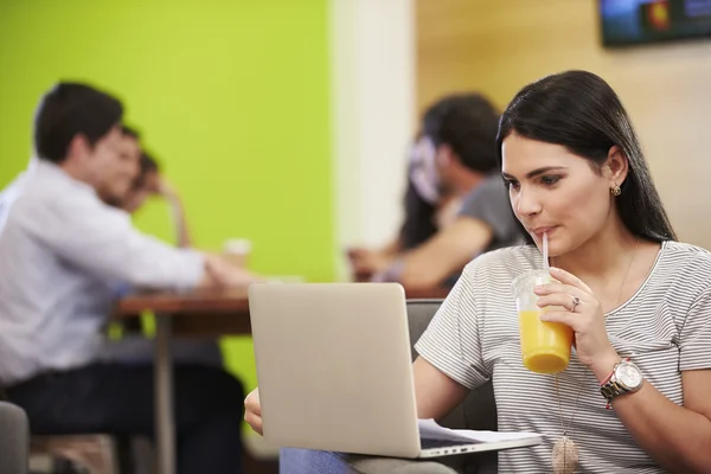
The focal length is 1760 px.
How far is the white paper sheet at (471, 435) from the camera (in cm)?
246.3
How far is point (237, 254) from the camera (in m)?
6.515
